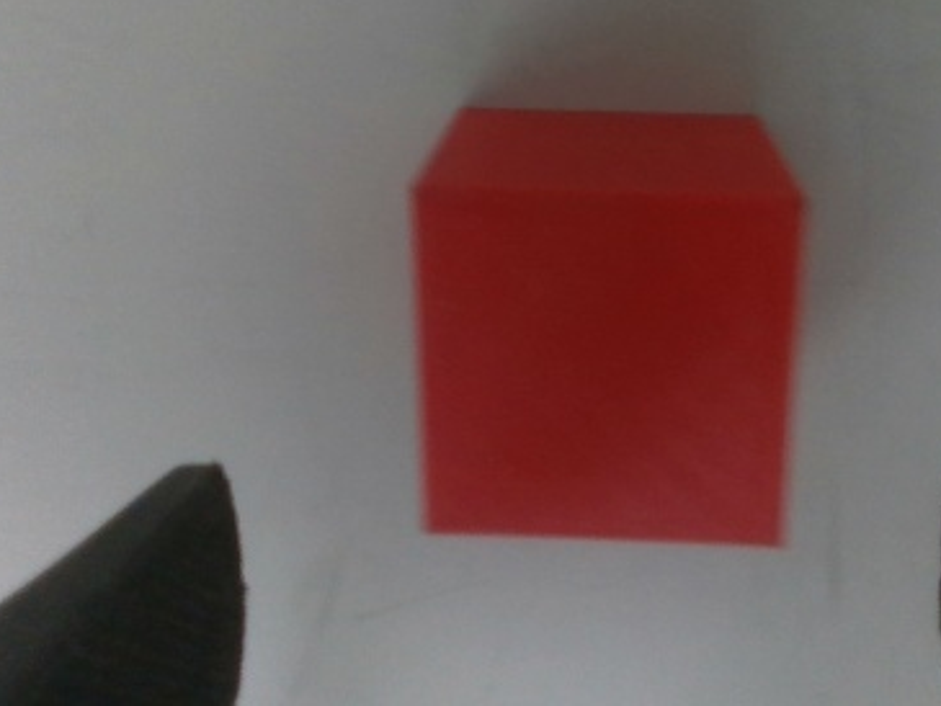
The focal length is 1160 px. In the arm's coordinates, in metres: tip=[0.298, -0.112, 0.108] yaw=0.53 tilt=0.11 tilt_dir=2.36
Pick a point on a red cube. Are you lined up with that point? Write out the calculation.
Red cube: pixel (609, 325)
Going straight down, the gripper lands at: (611, 419)
Offset right in the picture ≈ 0.000 m
Offset up in the picture ≈ 0.013 m
Picture right, in the arm's axes = (cos(yaw), sin(yaw)) = (cos(0.53), sin(0.53)) = (0.863, 0.506)
Picture up, in the arm's axes = (-sin(yaw), cos(yaw)) = (-0.506, 0.863)
Move = offset right × picture right + offset up × picture up = 0.000 × (0.863, 0.506) + 0.013 × (-0.506, 0.863) = (-0.007, 0.011) m
New position = tip + move = (0.298, -0.112) + (-0.007, 0.011) = (0.291, -0.101) m
Length of the move = √((-0.007)² + 0.011²) = 0.013 m
Lined up (within 0.02 m)? 0.013 < 0.02, so yes
